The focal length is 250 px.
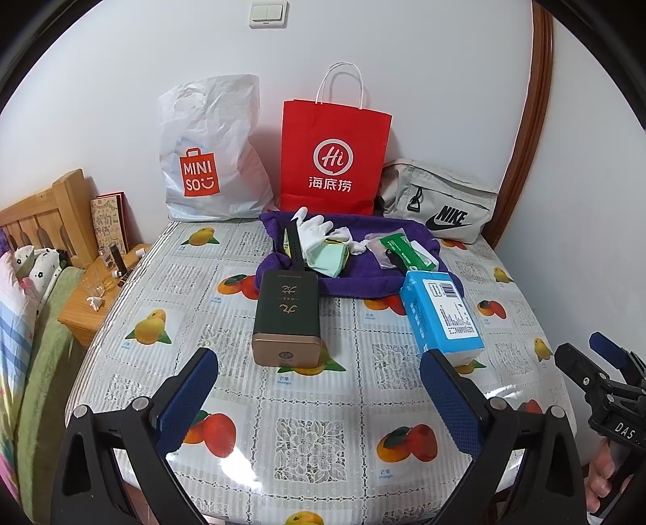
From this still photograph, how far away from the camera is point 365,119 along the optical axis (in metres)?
0.430

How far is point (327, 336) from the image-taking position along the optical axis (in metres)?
0.354

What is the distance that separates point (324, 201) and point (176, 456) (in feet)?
1.839

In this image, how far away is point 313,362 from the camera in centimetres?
29.9

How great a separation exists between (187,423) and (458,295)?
1.322ft

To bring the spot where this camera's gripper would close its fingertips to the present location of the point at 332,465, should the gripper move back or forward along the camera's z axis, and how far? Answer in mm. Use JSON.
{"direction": "forward", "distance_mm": 88}

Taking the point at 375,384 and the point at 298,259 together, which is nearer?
the point at 375,384

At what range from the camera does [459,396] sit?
0.072 m

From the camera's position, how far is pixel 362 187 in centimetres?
53.6

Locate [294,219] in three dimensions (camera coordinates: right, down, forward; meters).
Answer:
(-0.047, -0.113, 0.453)

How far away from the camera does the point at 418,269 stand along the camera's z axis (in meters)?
0.428

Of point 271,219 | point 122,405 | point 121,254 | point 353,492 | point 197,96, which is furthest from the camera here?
point 121,254

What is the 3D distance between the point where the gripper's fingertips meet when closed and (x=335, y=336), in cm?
23.0

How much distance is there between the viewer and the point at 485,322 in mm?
400

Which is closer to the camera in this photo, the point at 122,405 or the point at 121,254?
the point at 122,405

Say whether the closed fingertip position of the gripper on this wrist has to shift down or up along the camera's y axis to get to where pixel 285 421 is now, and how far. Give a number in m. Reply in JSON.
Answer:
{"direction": "down", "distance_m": 0.128}

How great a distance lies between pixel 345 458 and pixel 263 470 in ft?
0.305

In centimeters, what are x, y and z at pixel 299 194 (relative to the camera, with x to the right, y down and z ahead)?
(-4.5, -20.1, 55.4)

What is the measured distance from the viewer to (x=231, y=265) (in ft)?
1.416

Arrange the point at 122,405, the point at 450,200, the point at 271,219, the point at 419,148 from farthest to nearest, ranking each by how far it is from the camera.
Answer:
the point at 419,148 → the point at 450,200 → the point at 271,219 → the point at 122,405

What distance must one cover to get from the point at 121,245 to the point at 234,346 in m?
0.688

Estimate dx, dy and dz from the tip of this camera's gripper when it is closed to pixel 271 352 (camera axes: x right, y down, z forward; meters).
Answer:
(-0.055, 0.050, 0.150)

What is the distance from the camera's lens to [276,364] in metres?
0.300

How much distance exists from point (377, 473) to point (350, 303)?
26.2cm

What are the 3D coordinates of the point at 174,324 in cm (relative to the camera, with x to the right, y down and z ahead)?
(-21.7, 6.5, 32.4)

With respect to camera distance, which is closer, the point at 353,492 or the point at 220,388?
the point at 353,492

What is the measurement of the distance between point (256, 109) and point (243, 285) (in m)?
0.345
